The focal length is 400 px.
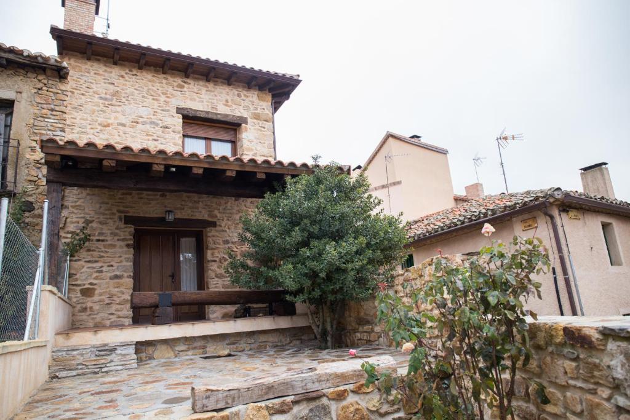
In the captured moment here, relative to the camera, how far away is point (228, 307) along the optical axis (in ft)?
25.1

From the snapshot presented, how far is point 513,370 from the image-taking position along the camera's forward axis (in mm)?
2518

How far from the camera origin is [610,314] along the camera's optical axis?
7945 mm

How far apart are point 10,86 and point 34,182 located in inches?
70.6

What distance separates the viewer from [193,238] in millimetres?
8016

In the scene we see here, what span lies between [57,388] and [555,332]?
4418 millimetres

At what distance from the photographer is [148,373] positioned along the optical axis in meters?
4.59

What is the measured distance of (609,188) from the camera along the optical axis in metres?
10.3

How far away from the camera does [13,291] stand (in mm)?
3465

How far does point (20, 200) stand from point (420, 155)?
1135cm

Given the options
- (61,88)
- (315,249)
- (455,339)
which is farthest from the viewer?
(61,88)

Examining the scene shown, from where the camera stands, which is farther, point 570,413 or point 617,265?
point 617,265

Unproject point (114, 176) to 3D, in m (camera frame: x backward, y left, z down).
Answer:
(-5.88, 2.93, -0.48)

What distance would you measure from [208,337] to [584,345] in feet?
16.2

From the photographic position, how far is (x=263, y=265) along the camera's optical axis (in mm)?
6094

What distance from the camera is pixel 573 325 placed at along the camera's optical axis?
232 cm

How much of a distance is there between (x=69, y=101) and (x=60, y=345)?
15.3ft

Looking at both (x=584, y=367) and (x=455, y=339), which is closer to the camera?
(x=584, y=367)

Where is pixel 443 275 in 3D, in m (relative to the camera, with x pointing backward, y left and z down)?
(-2.76, -0.88, 0.45)

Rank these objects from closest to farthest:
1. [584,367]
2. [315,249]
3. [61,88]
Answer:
[584,367]
[315,249]
[61,88]

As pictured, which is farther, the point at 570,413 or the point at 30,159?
the point at 30,159

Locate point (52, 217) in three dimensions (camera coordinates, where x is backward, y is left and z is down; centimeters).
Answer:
(-523, 340, 10)

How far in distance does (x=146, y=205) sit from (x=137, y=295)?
267 centimetres
